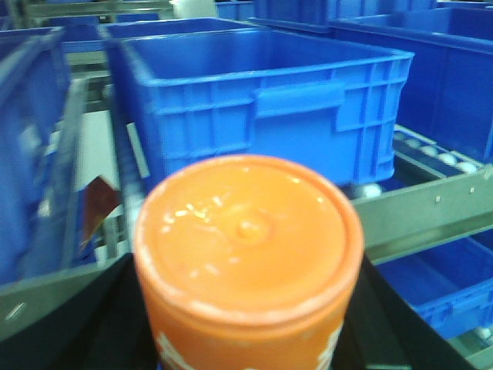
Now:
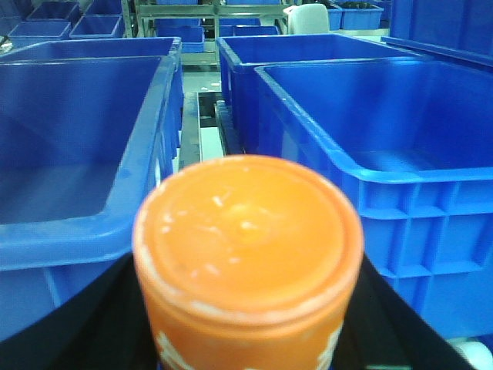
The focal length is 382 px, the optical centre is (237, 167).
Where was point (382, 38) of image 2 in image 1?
[249, 19]
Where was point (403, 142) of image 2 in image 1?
hidden
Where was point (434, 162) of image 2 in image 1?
hidden
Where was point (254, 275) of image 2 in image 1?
moved
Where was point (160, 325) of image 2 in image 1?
on the gripper
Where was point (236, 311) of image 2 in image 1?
moved
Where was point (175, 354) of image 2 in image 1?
on the gripper
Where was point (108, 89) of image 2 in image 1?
out of view
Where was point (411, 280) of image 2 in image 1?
hidden
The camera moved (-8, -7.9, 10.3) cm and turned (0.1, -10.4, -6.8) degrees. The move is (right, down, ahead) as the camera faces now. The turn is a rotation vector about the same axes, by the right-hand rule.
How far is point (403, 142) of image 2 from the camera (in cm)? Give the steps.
Same point in image 1: hidden, so can't triangulate
Depth ≈ 66.6 cm
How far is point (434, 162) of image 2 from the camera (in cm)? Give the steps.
Same point in image 1: hidden, so can't triangulate
Depth ≈ 61.8 cm
